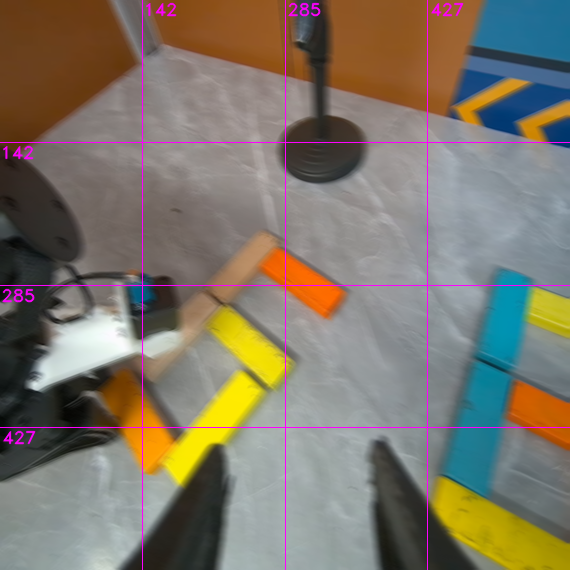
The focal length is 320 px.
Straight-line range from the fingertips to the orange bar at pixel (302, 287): 23.2 centimetres.
